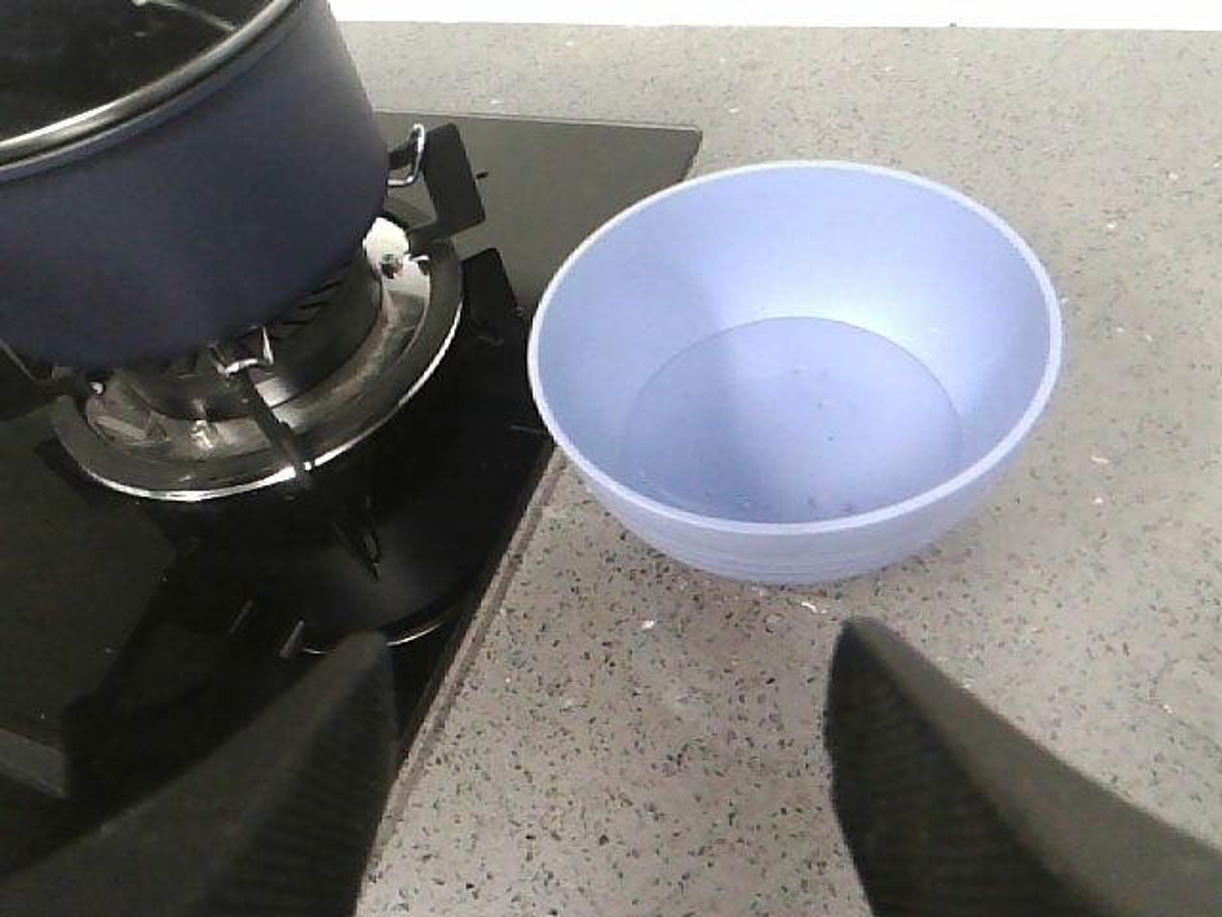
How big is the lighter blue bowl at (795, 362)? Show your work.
True size: about 14.0 cm
Edge pixels: (529, 372), (1056, 372)
Size in pixels = 1056 - 529 = 527 px
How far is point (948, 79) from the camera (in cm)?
45.1
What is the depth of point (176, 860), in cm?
6.7
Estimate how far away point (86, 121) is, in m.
0.246
